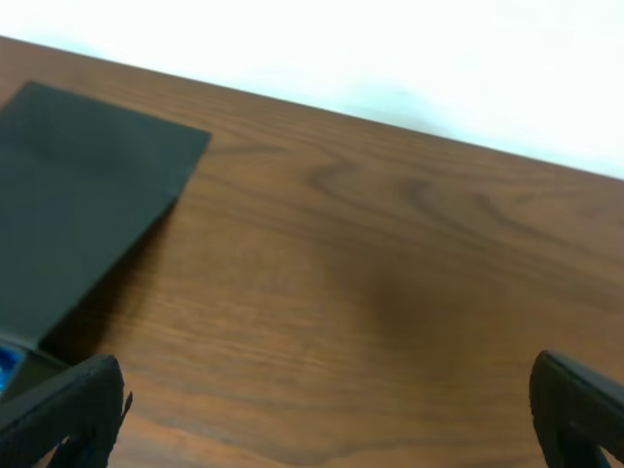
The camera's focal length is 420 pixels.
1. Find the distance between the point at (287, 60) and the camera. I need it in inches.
~17.4 inches.
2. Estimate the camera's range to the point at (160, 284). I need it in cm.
~35.1 centimeters.
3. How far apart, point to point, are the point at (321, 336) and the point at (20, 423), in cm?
~28.6 centimeters.
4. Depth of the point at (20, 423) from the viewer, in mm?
~69 millimeters.
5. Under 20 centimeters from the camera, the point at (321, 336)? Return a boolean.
False
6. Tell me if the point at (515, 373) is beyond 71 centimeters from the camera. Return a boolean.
False
